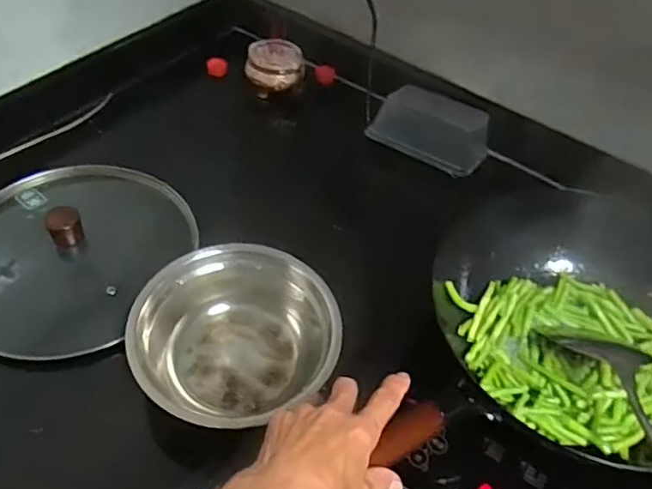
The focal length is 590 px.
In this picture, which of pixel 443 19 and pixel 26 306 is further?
pixel 443 19

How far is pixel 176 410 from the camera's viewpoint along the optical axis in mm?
552

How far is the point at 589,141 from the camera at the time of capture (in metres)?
0.800

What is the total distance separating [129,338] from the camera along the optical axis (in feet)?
1.899

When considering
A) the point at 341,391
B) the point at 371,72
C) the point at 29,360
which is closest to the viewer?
the point at 341,391

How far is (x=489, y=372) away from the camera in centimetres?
58.5

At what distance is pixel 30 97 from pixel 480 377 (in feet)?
2.359

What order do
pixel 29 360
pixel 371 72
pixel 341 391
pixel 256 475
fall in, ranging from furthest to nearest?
1. pixel 371 72
2. pixel 29 360
3. pixel 341 391
4. pixel 256 475

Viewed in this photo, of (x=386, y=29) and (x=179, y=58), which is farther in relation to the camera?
(x=179, y=58)

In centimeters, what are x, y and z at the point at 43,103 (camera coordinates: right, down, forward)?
(-42.0, -20.9, 85.2)

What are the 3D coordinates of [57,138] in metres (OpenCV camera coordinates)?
(-0.410, -0.161, 0.877)

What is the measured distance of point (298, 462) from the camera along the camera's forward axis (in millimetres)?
361

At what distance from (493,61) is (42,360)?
2.195ft

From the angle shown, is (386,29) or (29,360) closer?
(29,360)

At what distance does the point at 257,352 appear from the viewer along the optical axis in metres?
0.656

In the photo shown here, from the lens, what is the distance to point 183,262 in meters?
0.629

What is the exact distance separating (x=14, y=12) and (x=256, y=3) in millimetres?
427

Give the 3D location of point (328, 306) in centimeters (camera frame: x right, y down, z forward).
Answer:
(0.2, 6.3, 60.5)

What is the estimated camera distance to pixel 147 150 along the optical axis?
3.153 ft

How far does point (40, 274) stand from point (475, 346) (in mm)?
525

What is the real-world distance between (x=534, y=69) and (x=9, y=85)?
715mm

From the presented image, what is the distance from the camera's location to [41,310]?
2.351ft

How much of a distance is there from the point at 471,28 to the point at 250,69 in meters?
0.339
